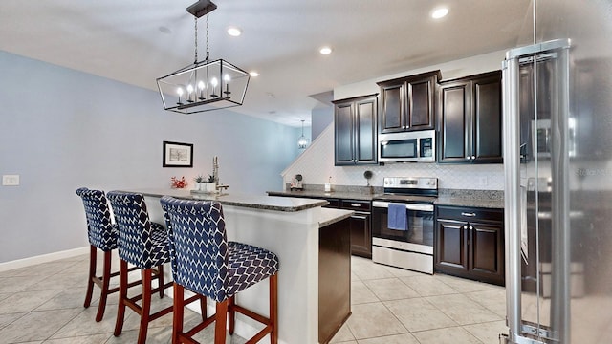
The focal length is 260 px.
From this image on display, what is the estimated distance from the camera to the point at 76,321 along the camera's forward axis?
221 cm

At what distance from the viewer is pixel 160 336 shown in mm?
2014

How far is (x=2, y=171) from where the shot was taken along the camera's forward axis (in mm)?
3340

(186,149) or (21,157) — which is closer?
(21,157)

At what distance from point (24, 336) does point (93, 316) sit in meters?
0.42

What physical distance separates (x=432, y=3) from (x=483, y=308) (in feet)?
9.46

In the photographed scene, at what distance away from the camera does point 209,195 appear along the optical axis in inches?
91.1

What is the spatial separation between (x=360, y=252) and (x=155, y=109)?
4.48 metres

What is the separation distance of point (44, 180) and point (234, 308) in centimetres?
374

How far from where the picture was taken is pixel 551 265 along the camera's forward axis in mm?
760

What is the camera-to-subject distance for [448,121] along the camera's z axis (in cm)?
334

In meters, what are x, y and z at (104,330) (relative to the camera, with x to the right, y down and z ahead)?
(-1.64, 1.29, 2.09)

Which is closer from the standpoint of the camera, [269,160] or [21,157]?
[21,157]

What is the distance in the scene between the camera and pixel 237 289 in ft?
4.77

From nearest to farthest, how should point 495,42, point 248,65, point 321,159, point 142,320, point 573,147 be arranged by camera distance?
1. point 573,147
2. point 142,320
3. point 495,42
4. point 248,65
5. point 321,159

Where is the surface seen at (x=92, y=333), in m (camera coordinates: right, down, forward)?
(-1.71, 1.29, 2.06)

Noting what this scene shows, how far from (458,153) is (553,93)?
2.82 metres

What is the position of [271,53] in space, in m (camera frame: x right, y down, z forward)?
(-0.45, -1.55, 3.35)

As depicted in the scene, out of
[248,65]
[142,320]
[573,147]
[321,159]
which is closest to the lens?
[573,147]

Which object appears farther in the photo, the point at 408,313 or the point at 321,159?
the point at 321,159

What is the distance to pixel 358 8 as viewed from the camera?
2406 millimetres

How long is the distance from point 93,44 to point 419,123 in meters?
4.22

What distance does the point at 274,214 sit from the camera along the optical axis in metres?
1.81
